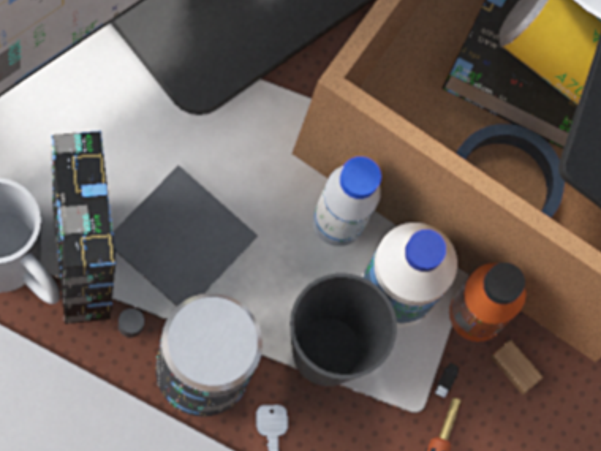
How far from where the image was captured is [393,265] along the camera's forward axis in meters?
1.402

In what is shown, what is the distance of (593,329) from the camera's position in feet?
4.749

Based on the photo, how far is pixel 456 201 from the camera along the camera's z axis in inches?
54.97

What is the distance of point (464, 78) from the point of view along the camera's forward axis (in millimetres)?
1520

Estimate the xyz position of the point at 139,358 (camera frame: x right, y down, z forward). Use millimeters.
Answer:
(-127, 105, 1464)

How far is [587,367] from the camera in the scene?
150.6 centimetres

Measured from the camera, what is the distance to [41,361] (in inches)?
84.85

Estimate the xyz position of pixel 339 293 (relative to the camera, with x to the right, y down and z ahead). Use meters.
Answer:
(0.030, 0.053, 1.436)

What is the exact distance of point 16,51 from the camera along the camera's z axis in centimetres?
133.7

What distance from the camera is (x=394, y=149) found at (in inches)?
54.44

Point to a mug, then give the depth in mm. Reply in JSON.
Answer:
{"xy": [0, 233], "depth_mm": 1471}

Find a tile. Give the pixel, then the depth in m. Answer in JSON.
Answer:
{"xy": [181, 238], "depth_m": 1.487}
